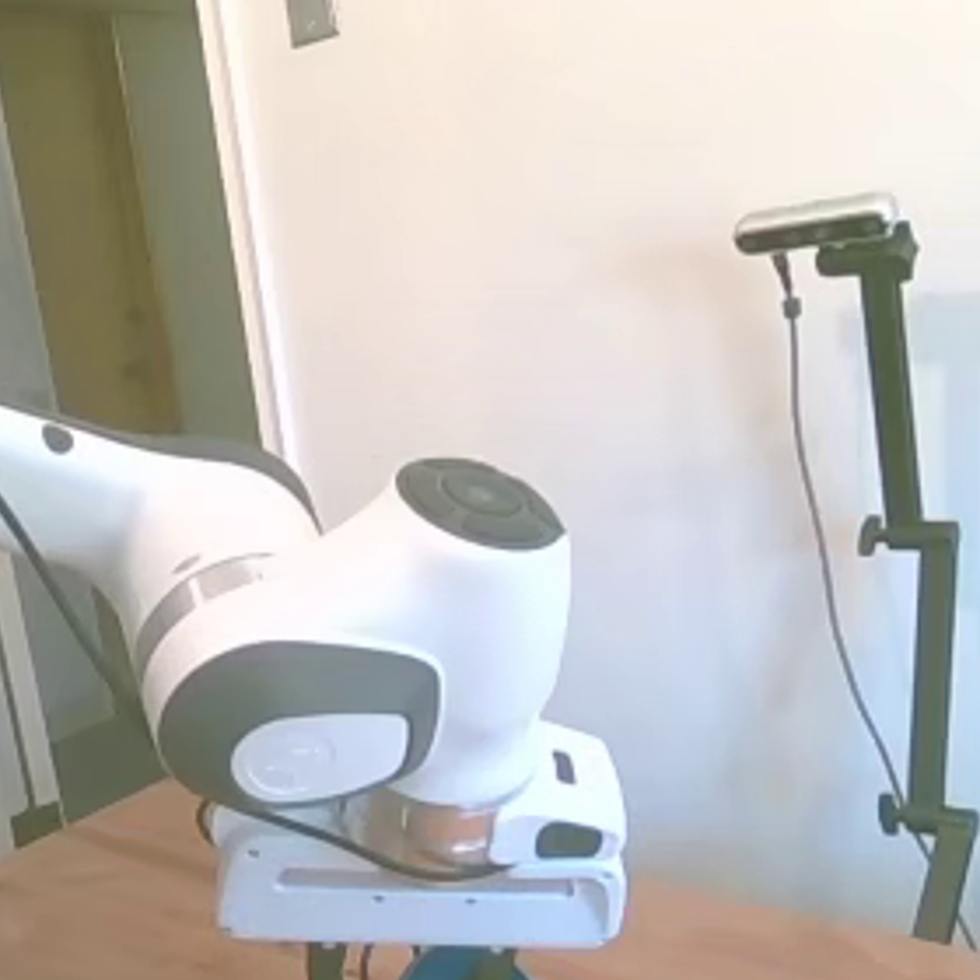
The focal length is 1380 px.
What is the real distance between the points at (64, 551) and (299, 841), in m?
0.169
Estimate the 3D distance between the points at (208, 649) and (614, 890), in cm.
25.0
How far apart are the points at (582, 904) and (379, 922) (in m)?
0.098
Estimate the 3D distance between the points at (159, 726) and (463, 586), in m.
0.127
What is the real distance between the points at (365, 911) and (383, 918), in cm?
1.0
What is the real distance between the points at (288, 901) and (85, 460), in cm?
23.1
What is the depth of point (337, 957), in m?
0.690
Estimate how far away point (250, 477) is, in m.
0.598
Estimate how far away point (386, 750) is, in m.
0.535
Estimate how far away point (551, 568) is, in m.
0.535
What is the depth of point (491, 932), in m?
0.671
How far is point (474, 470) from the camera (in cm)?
55.4
